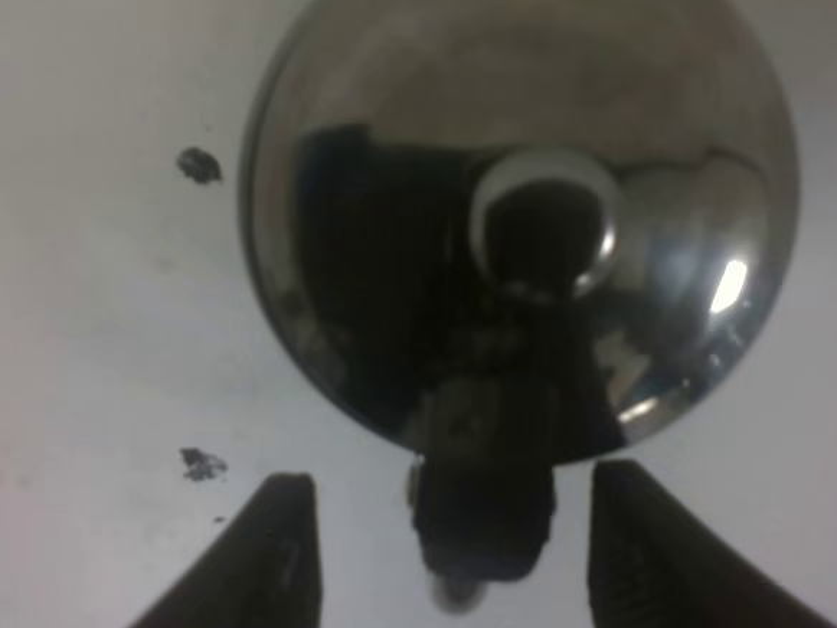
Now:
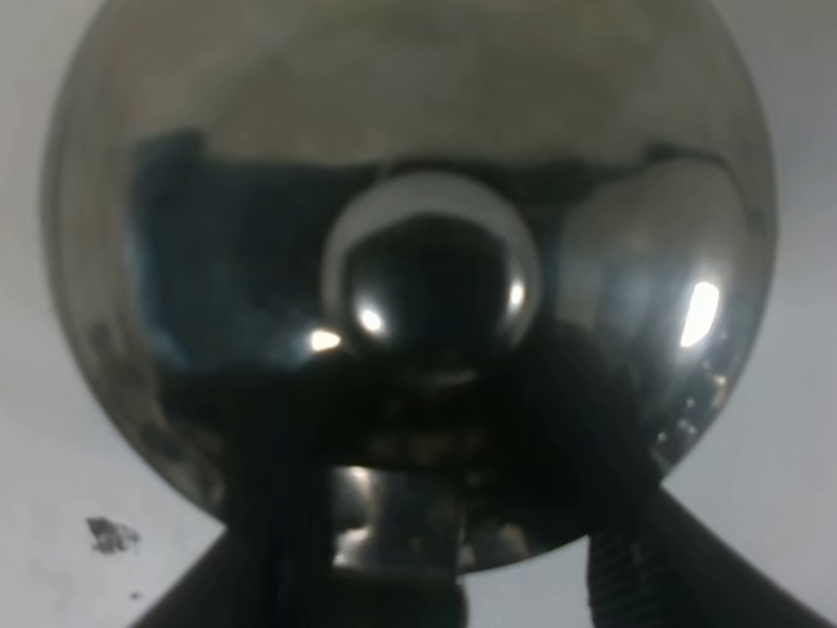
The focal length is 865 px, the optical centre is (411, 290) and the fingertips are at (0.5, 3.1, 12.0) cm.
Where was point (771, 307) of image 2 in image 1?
[786, 288]
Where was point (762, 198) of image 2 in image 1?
[787, 197]
